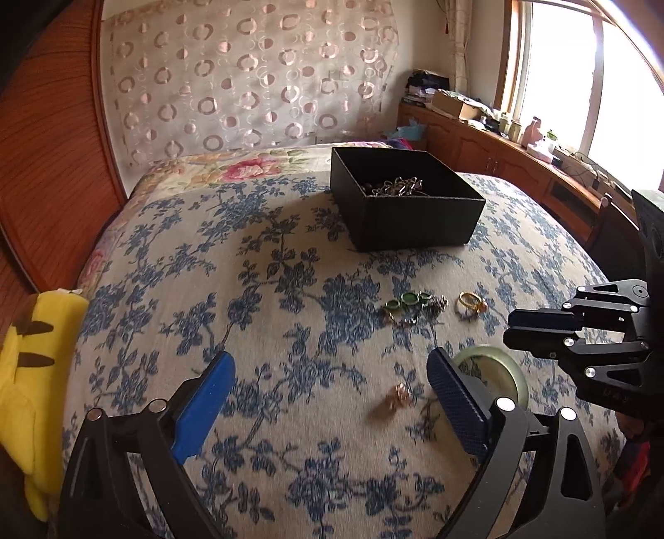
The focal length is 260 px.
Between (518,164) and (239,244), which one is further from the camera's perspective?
(518,164)

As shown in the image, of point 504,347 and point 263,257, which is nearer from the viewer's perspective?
point 504,347

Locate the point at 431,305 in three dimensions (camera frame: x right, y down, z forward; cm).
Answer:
(7.8, 1.8, 18.8)

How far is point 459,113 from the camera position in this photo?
4.274ft

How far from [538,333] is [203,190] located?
0.39 m

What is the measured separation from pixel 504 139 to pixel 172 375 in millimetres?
1861

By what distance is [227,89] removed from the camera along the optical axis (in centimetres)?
136.1

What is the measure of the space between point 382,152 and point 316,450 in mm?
303

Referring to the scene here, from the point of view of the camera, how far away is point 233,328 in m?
0.17

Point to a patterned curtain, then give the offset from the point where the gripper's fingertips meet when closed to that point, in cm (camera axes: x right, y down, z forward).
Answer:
(249,83), offset (-60.6, -150.7, 126.1)

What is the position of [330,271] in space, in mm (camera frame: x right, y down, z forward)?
(-1, -9, 208)

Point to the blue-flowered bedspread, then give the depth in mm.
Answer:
(291,257), 219 mm

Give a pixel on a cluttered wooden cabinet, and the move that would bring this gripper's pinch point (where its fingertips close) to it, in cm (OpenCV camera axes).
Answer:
[498,154], offset (98.8, -79.5, 100.1)

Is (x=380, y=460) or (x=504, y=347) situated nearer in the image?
(x=380, y=460)

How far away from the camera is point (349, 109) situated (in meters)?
1.75

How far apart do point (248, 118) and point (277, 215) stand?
74.12 inches

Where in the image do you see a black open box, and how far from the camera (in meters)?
(415, 224), 0.211 meters

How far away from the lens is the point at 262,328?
6.62 inches

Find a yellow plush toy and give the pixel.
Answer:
[25,373]

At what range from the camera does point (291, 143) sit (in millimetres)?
1871

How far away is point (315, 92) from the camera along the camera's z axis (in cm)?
159.6

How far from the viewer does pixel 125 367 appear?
134mm

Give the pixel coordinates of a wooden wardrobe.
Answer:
(50,166)
